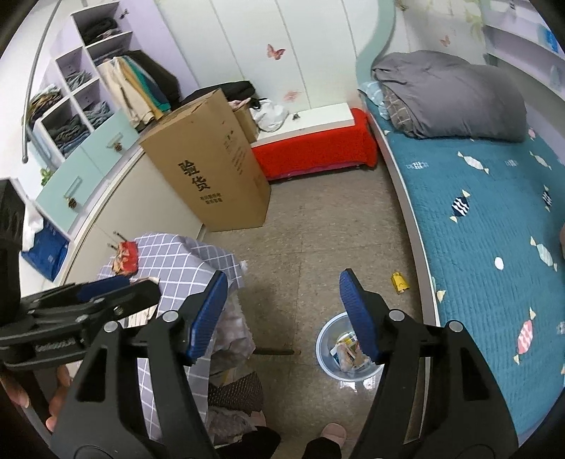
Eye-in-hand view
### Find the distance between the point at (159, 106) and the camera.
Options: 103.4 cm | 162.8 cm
103.4 cm

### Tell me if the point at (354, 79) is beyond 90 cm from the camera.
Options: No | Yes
Yes

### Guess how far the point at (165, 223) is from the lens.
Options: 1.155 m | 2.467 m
1.155 m

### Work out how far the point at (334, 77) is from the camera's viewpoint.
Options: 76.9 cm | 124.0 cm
124.0 cm

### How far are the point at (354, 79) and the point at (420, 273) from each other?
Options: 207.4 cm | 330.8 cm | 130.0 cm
130.0 cm

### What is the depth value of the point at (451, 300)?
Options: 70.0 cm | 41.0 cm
41.0 cm

